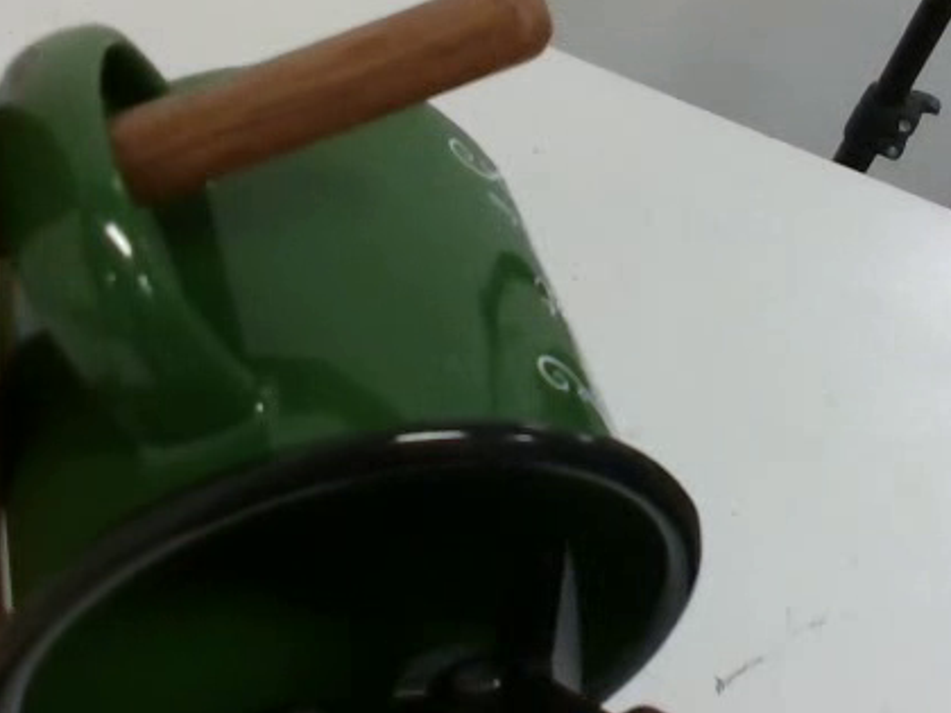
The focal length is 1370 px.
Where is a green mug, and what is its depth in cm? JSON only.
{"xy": [306, 444], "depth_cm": 13.7}
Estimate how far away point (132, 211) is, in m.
0.14
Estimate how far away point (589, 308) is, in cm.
52.0
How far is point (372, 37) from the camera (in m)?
0.14
